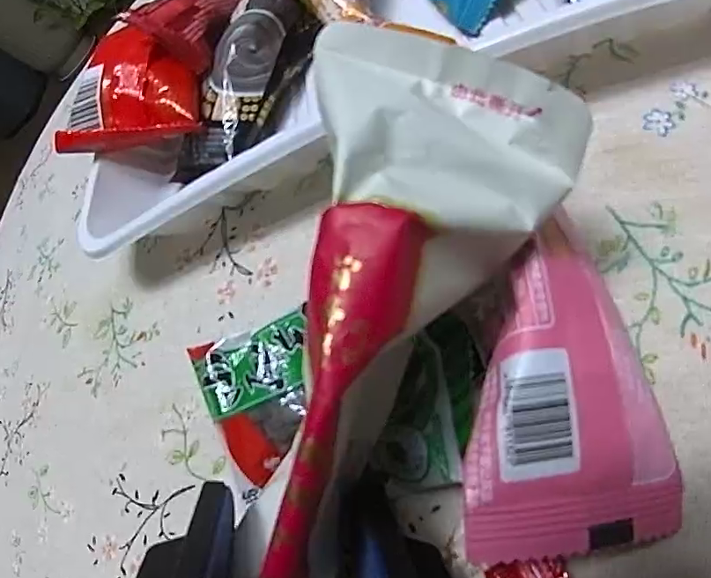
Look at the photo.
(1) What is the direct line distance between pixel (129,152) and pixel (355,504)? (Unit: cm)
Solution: 20 centimetres
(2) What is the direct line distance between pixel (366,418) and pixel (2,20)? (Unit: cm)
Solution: 229 centimetres
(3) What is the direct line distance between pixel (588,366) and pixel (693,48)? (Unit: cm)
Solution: 11 centimetres
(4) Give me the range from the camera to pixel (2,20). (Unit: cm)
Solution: 159 centimetres
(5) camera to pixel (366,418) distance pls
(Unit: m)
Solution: 0.10 metres
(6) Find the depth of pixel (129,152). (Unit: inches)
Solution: 9 inches
